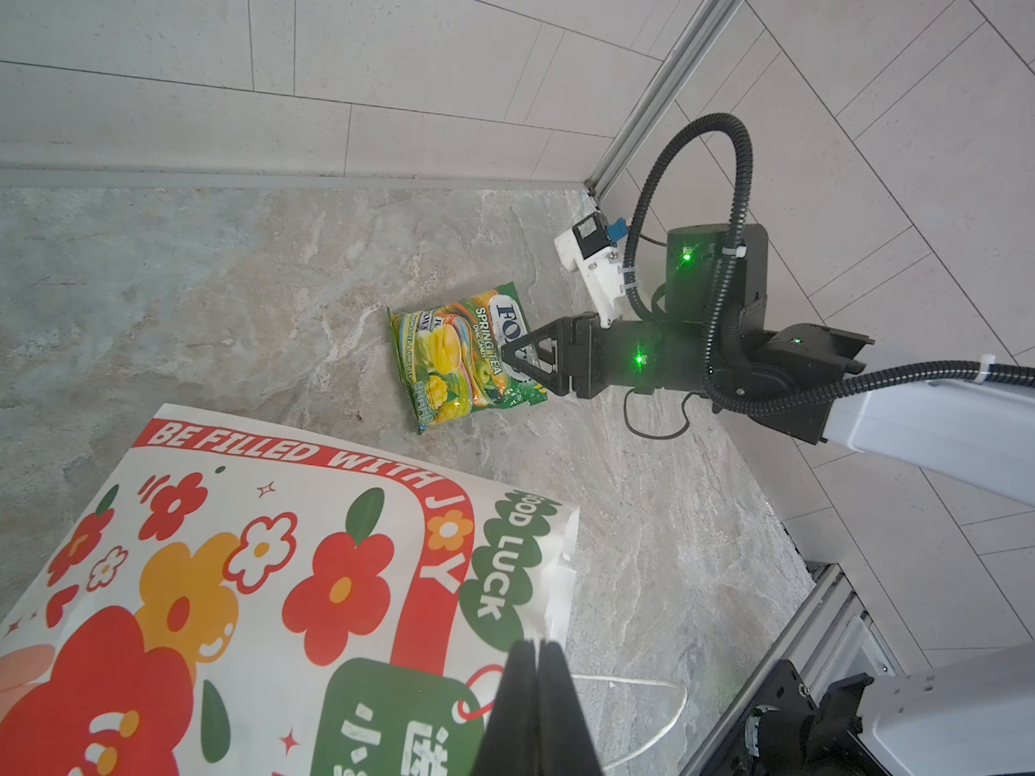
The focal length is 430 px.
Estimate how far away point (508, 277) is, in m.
0.595
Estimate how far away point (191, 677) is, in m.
0.182
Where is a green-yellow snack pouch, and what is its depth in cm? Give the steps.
Position in the image: (456, 376)
Opposite edges: (451, 304), (479, 410)
Size in pixels = √((479 - 451)² + (410 - 304)²) = 110 px
Actual size ≈ 11.4 cm
Depth = focal length · actual size / size in pixels = 430 · 11.4 / 110 = 44.6 cm
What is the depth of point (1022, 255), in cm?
46.5
